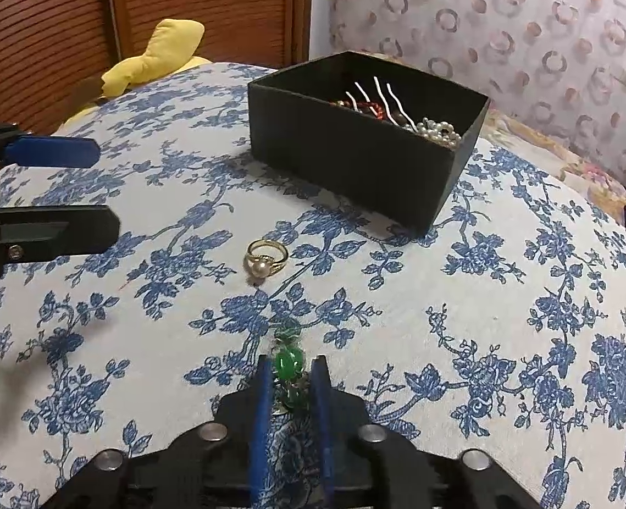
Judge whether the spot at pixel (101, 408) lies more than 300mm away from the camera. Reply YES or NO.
NO
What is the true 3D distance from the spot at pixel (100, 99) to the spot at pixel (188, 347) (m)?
My estimate is 0.598m.
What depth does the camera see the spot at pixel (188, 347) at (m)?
It's 0.132m away.
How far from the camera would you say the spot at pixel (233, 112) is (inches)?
The depth is 11.2in.
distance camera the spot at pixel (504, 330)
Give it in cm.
The depth is 14.5cm.
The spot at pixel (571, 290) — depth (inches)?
Its depth is about 6.5in.
